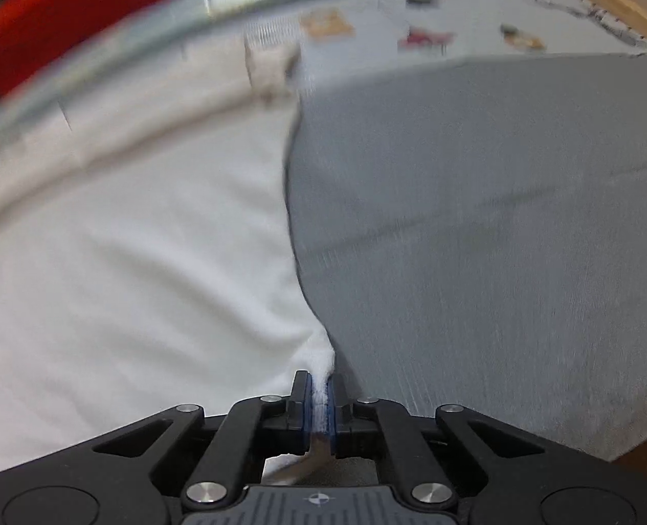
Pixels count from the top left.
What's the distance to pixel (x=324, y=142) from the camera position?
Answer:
roughly 313 mm
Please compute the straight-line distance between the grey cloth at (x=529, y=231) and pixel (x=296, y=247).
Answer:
roughly 158 mm
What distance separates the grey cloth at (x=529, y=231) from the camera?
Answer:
roughly 234 mm
